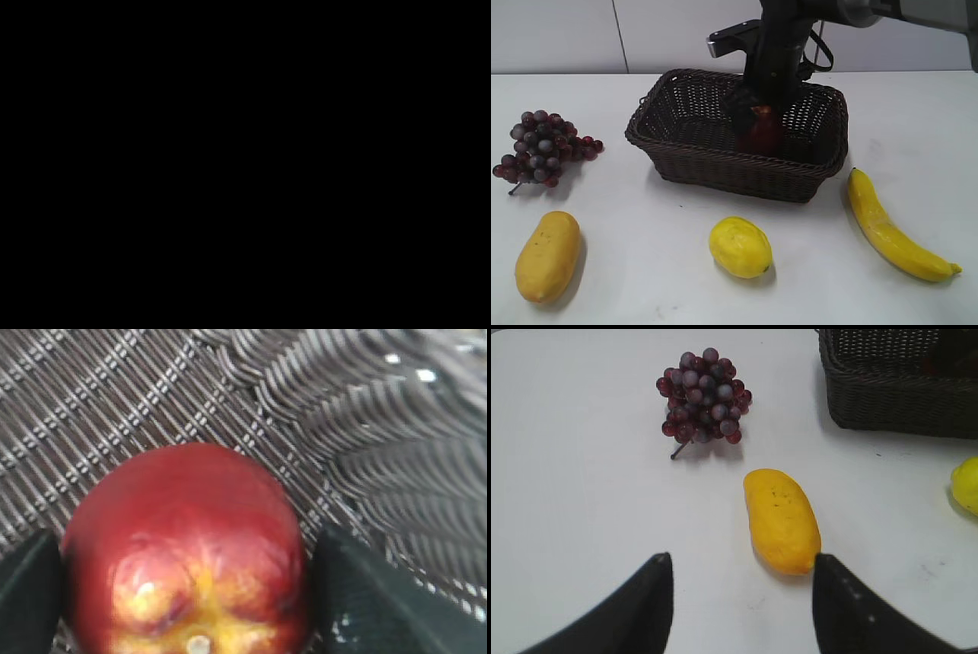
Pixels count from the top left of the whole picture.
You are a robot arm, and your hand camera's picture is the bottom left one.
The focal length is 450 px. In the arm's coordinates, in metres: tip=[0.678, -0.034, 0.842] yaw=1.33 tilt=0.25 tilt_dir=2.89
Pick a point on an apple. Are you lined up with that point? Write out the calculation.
Apple: at (187, 584)
Where the gripper would land: (189, 565)
Error right in the image: about -0.002 m
Error up in the image: about 0.007 m, after correcting for the viewing angle (in raw pixels, the point is below the landing spot)
Image right, in the arm's axes = (cos(yaw), sin(yaw)) = (cos(1.33), sin(1.33)) = (0.238, 0.971)
Image up, in the arm's axes = (-sin(yaw), cos(yaw)) = (-0.971, 0.238)
Move = error right * image right + error up * image up = -0.002 * (0.238, 0.971) + 0.007 * (-0.971, 0.238) = (-0.007, 0.000) m
Goal = tip + move = (0.678, -0.034) + (-0.007, 0.000) = (0.671, -0.034) m
Length of the move = sqrt((-0.007)^2 + 0.000^2) = 0.007 m
Lined up (within 0.02 m)? 0.007 < 0.02, so yes
